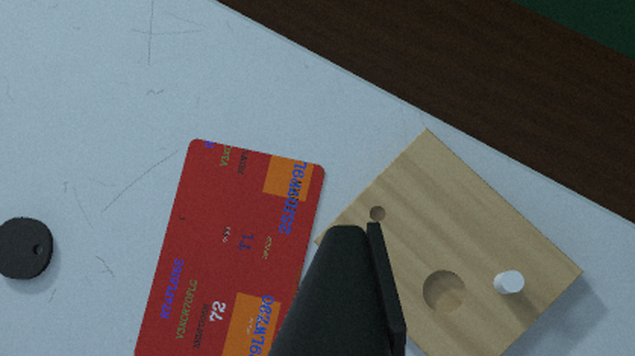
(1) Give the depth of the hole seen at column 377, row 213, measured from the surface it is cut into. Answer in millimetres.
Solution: About 3 millimetres
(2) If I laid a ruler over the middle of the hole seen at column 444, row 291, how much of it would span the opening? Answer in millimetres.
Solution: About 15 millimetres
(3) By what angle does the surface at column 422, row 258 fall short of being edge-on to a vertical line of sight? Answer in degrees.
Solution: About 90°
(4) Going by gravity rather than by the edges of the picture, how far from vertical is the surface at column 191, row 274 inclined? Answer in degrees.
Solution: About 90°
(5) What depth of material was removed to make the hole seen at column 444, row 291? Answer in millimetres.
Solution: About 4 millimetres
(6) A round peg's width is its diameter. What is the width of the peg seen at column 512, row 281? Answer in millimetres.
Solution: About 7 millimetres
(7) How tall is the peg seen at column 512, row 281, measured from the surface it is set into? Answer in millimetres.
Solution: About 21 millimetres
